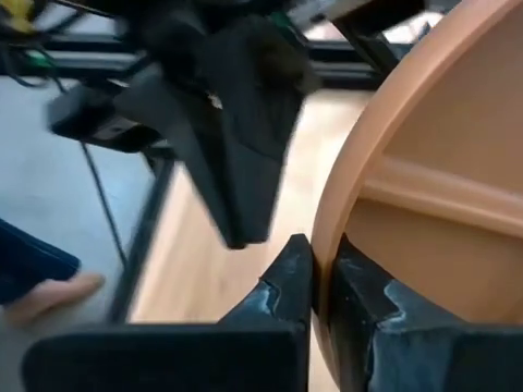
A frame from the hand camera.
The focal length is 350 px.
To be in line with the tan plate @ (476, 192), the fingertips should slide 5 cm right.
The depth of the tan plate @ (476, 192) is 11 cm.
